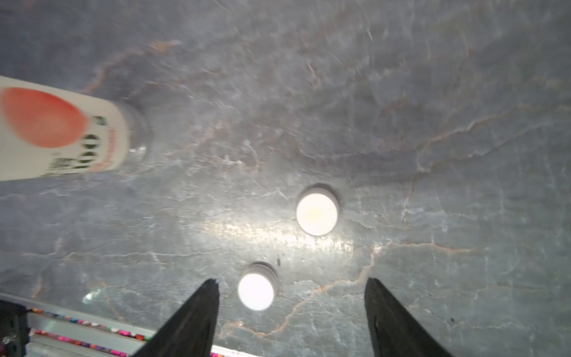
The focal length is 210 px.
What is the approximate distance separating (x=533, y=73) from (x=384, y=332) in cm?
21.0

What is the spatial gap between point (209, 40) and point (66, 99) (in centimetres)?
11.8

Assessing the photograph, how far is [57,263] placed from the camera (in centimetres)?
27.0

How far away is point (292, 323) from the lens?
0.714ft

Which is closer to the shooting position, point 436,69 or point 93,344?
point 436,69

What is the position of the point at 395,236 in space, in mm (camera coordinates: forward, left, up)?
(186, -99, -49)

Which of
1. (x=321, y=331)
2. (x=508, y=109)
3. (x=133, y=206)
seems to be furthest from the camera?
(x=133, y=206)

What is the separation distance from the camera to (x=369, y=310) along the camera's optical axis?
9.3cm

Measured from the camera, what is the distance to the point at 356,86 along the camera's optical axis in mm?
176

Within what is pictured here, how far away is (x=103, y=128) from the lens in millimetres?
175

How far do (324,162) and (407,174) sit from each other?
7.1 cm

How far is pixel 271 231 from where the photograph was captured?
209 mm

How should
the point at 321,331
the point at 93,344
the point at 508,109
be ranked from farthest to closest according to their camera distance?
1. the point at 93,344
2. the point at 321,331
3. the point at 508,109

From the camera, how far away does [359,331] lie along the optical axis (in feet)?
0.672

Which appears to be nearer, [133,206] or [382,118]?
[382,118]

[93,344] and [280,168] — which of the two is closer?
[280,168]

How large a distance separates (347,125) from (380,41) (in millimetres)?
68

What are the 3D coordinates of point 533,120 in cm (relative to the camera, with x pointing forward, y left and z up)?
(15.5, -19.1, 4.2)

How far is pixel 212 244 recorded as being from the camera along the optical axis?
22.3cm

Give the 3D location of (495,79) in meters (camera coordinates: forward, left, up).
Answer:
(0.156, -0.163, 0.072)

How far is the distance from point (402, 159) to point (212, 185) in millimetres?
179

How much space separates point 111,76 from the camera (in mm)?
221

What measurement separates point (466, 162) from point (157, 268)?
32.0 centimetres
